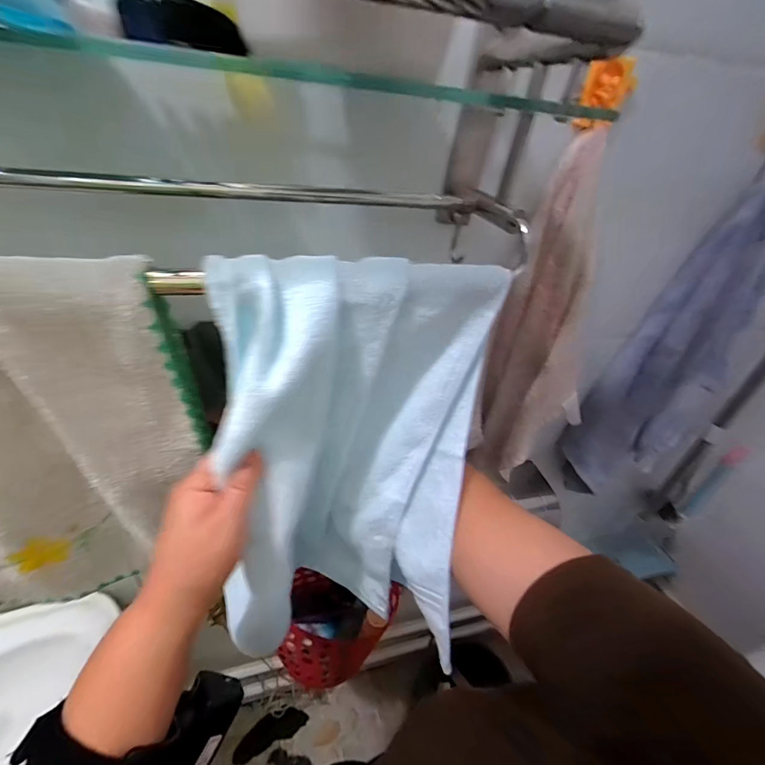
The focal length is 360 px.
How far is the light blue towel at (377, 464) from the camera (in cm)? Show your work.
Edge pixels: (445, 264), (445, 673)
True span ≈ 34.6 cm
Span in the image = 673 - 264 = 409 px
Distance from the camera = focal length * true span / span in the image = 360 * 34.6 / 409 = 30.5 cm
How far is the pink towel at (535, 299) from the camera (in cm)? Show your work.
Edge pixels: (584, 130), (513, 469)
True span ≈ 42.3 cm
Span in the image = sqrt((584 - 513)^2 + (469 - 130)^2) = 346 px
Distance from the camera = focal length * true span / span in the image = 360 * 42.3 / 346 = 44.0 cm
